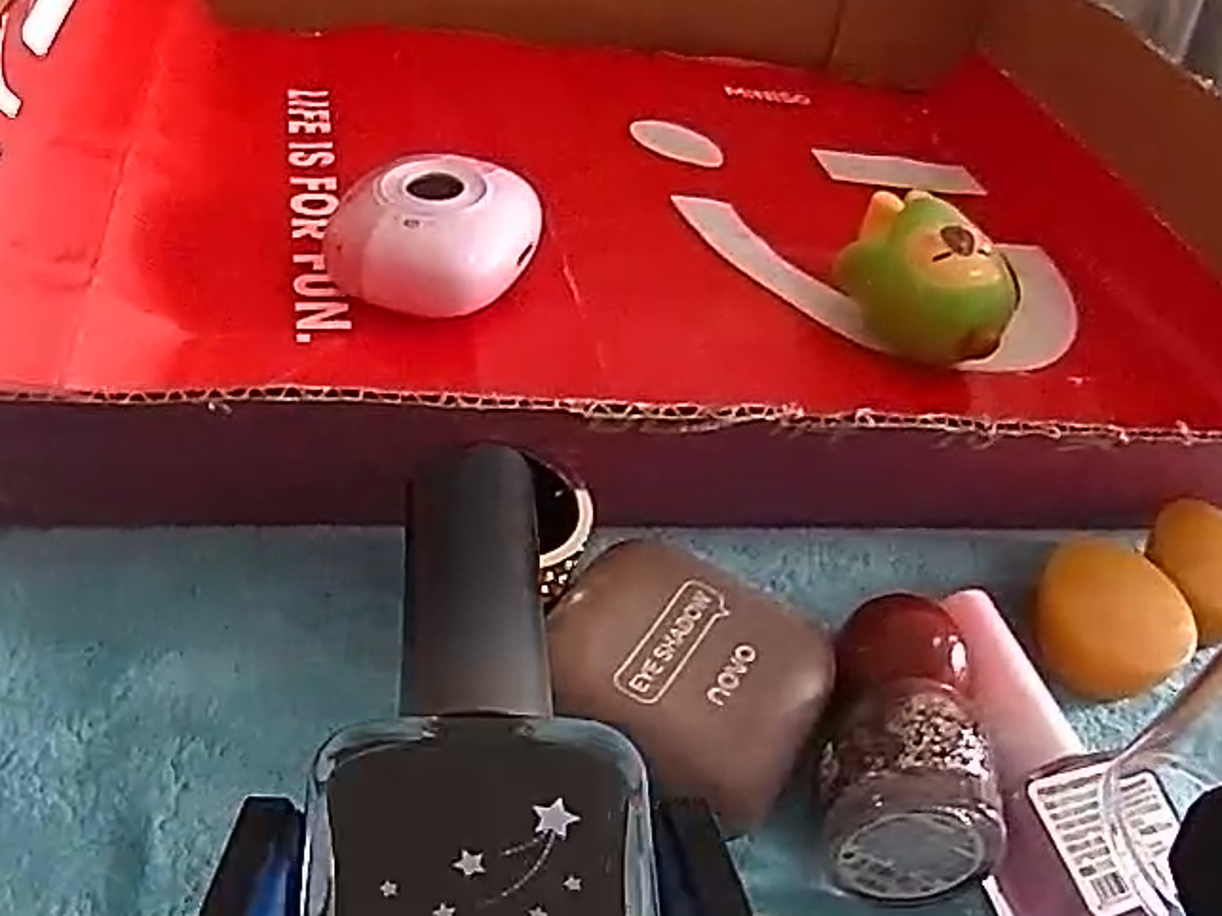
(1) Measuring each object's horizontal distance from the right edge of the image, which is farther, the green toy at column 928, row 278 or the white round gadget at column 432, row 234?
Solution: the white round gadget
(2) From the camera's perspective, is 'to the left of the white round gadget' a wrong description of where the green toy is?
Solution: yes
